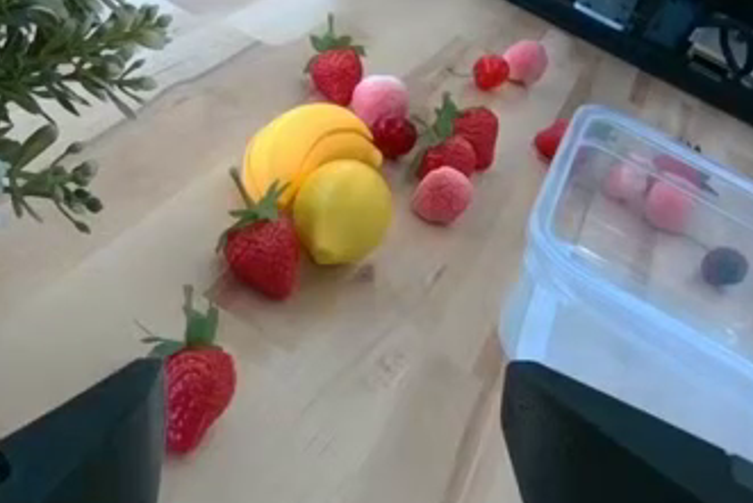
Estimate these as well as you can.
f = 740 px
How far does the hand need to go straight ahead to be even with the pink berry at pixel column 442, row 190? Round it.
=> ~24 centimeters
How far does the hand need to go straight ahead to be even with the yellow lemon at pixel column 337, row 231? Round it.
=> ~20 centimeters
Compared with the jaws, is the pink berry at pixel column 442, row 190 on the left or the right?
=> Right
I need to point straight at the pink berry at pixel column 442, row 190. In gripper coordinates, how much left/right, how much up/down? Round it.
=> Right: 7 centimeters; down: 3 centimeters
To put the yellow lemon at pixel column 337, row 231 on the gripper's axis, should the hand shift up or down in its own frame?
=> Down
